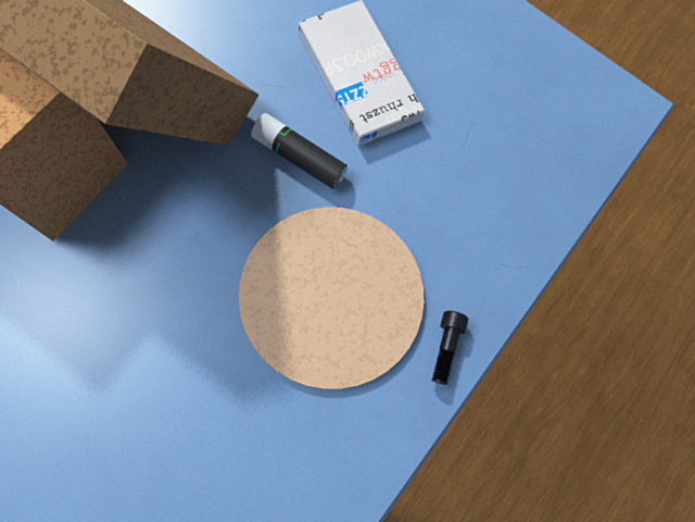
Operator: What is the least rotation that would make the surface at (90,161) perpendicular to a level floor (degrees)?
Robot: 0 degrees.
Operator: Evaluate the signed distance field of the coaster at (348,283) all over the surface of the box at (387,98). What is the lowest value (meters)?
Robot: 0.037 m.
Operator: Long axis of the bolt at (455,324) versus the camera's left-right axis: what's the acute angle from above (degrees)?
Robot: 73 degrees.
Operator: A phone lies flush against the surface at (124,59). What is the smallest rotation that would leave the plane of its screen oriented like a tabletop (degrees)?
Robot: 29 degrees.
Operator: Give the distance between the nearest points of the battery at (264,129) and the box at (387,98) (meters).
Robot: 0.016 m.
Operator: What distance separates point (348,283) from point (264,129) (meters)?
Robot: 0.087 m.
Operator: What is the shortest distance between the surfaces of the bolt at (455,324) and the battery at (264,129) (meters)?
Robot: 0.082 m.
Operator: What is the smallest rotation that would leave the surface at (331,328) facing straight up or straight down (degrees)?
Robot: 0 degrees.
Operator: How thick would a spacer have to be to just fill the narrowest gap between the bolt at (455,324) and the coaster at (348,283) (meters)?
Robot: 0.009 m.
